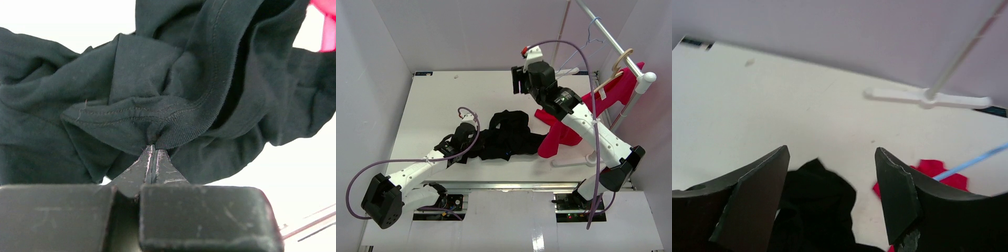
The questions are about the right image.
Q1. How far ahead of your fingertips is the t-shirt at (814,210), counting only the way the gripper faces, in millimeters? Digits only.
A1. 64

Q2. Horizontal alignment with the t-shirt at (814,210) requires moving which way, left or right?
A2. left

